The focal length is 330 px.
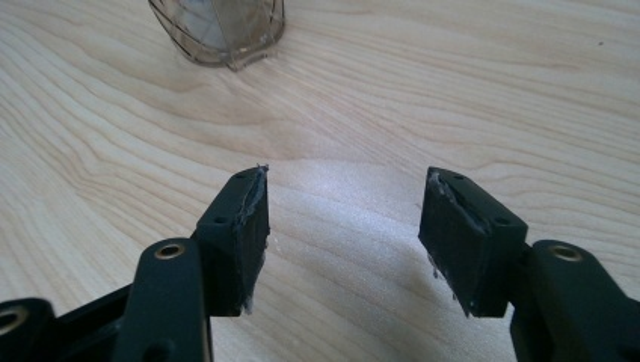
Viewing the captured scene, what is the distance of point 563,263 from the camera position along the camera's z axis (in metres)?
0.063

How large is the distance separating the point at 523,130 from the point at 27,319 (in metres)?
0.169

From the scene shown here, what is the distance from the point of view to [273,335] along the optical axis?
111mm

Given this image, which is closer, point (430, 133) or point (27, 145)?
point (430, 133)

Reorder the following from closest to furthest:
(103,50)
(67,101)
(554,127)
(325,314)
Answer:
(325,314) → (554,127) → (67,101) → (103,50)

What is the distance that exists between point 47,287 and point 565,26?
0.900 feet

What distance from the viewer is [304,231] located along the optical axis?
13.0 centimetres

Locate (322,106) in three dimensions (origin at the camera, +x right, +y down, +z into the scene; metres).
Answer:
(0.001, -0.037, 0.164)

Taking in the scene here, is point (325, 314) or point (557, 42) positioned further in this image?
point (557, 42)

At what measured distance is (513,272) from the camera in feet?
0.232

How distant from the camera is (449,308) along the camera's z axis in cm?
10.9

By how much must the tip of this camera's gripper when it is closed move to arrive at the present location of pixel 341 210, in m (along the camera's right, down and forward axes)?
(0.000, 0.005, 0.020)

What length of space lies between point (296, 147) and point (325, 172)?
0.020 metres

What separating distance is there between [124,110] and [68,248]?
0.260 ft

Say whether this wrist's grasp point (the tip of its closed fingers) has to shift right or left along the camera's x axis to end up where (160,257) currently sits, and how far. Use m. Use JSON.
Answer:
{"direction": "left", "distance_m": 0.041}

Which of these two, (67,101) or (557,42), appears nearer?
(557,42)

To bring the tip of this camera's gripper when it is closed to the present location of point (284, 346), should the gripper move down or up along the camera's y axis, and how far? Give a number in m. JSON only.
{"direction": "down", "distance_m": 0.049}

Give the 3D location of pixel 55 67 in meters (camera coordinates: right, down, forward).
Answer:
(-0.171, -0.074, 0.211)

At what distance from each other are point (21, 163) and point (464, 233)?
211mm

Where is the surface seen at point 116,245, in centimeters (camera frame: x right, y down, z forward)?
(-8.5, 2.7, 13.7)

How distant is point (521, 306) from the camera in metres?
0.068

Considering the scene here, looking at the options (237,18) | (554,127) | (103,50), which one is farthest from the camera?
(103,50)

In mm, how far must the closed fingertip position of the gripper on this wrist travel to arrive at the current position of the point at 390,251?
28

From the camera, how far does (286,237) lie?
13.0 centimetres

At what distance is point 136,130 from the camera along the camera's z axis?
0.172m

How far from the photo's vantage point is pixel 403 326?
0.108m

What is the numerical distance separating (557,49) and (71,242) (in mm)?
248
